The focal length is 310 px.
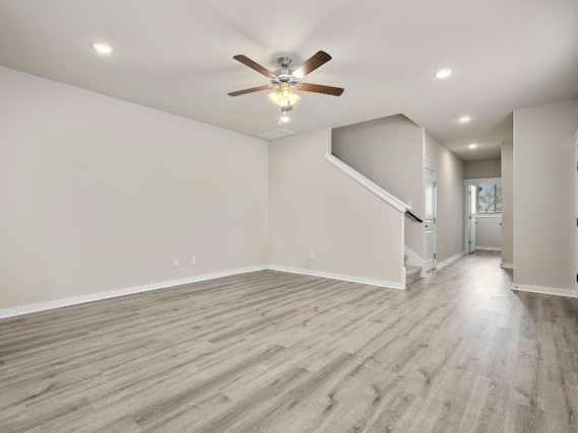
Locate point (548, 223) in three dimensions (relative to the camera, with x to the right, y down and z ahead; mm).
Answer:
(3612, 100, 4421)

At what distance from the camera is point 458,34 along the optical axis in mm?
2723

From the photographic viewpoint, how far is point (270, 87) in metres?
3.19

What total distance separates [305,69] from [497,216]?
9.53m

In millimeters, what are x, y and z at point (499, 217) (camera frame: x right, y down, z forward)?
(6488, 33, 9760)

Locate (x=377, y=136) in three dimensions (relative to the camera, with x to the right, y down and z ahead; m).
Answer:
(1.68, -1.53, 5.99)

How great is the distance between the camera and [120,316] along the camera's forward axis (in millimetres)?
3397

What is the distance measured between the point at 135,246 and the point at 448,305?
4.24 m

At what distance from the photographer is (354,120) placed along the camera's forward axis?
516 cm

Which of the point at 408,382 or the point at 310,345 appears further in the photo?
the point at 310,345

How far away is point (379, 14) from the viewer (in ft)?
8.08

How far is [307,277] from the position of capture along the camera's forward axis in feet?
18.3

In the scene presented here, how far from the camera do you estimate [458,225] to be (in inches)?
327

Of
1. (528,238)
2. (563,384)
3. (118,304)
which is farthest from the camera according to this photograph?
(528,238)

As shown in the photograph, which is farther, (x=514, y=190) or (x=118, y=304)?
(x=514, y=190)

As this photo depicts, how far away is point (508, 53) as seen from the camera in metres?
3.02

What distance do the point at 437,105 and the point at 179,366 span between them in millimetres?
4512

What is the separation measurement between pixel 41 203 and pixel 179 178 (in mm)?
1837

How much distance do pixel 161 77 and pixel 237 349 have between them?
3052 millimetres

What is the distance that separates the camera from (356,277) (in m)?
5.24

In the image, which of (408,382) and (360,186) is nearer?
(408,382)

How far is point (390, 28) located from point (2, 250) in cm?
446

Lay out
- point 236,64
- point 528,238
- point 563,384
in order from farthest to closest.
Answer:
point 528,238 > point 236,64 > point 563,384
